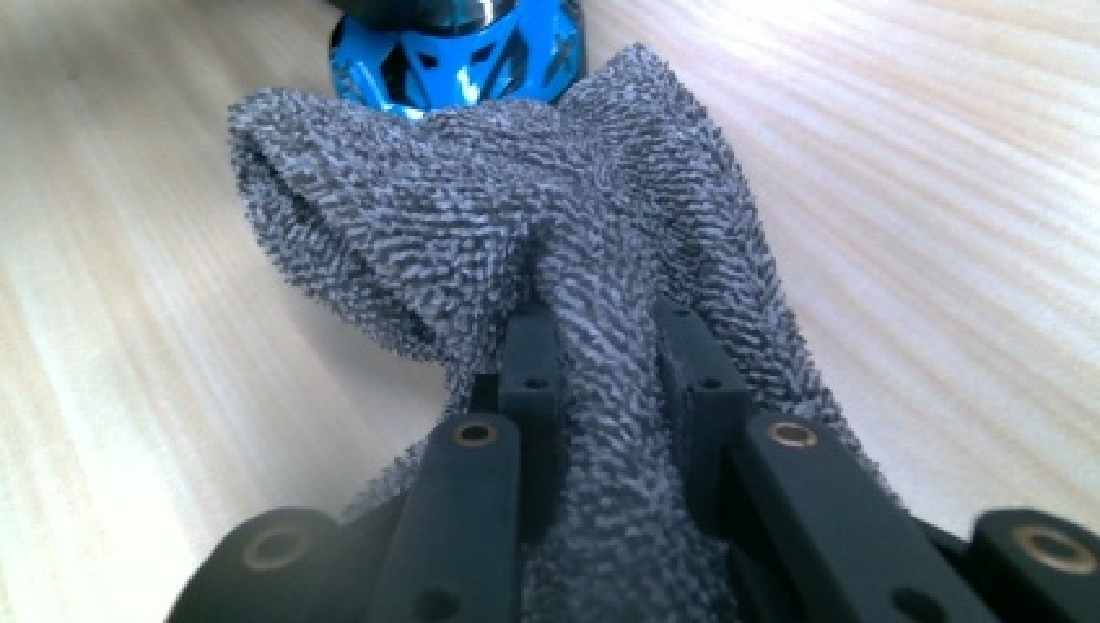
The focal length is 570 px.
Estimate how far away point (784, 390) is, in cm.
8.6
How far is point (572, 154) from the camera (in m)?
0.099
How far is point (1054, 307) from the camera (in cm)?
11.6
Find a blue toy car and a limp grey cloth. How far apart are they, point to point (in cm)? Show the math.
Blue toy car: at (426, 55), depth ≈ 14.0 cm
Limp grey cloth: at (574, 201), depth ≈ 9.1 cm
Difference across the image ≈ 5.8 cm
Depth difference = 14.0 − 9.1 = 4.9 cm
Straight-line distance = √(difference across the image² + depth difference²) = √(5.8² + 4.9²) = 7.6 cm
